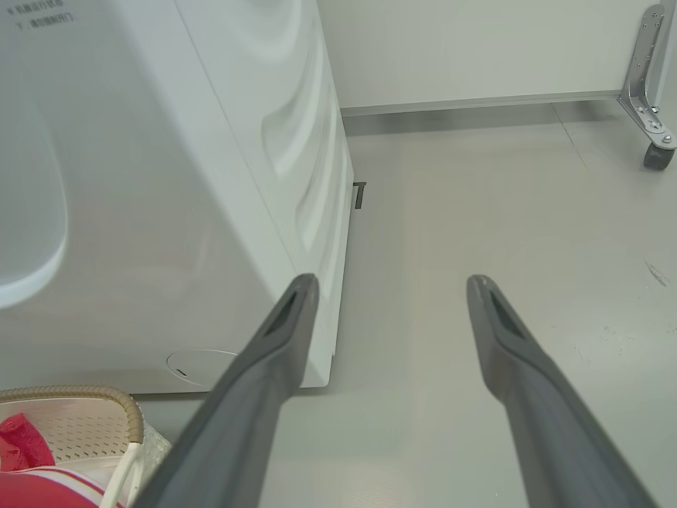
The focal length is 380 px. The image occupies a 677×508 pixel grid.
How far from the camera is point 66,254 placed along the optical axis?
0.925 feet

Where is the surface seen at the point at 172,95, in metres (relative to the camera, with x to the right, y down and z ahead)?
(-0.082, -0.079, 0.196)

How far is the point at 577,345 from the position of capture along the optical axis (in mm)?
434

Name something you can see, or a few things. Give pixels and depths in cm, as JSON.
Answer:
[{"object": "castor leg", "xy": [651, 120], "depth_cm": 61.7}]

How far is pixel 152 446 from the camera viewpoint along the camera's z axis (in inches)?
13.51

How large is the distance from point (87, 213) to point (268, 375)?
23.1 cm

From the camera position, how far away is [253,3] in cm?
29.1

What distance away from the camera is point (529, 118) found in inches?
30.94

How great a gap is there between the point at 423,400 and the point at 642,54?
2.372ft

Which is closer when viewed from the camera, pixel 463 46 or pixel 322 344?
pixel 322 344

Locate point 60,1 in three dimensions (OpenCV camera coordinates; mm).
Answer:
(-114, -104, 160)

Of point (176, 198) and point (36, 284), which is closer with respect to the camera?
point (176, 198)

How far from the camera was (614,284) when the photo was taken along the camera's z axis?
47.8cm

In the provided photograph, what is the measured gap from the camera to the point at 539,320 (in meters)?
0.467

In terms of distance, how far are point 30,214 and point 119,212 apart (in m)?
0.087

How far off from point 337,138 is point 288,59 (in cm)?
21.1

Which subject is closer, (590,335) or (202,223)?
(202,223)

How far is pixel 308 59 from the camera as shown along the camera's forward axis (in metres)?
0.439
